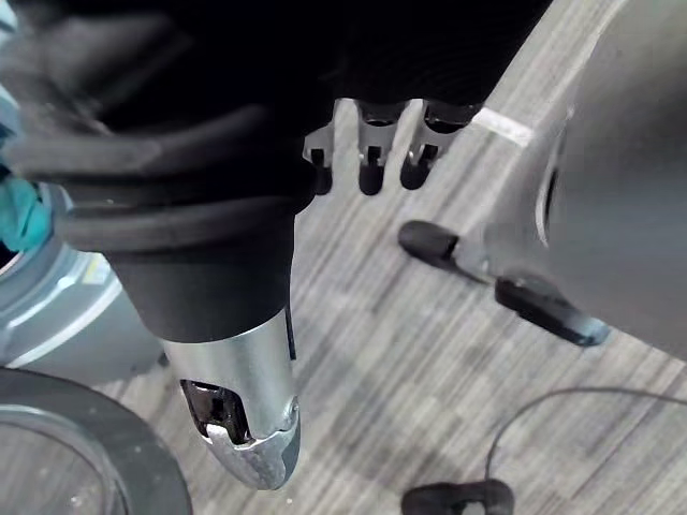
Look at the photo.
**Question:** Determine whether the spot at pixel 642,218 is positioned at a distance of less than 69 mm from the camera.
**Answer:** No.

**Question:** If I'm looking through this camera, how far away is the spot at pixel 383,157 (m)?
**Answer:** 0.169

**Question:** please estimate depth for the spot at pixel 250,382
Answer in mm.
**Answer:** 75

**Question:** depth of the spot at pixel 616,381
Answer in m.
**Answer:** 0.536

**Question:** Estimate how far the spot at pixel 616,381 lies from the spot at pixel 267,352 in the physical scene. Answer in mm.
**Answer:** 691

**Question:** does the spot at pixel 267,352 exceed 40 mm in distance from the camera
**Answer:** Yes.

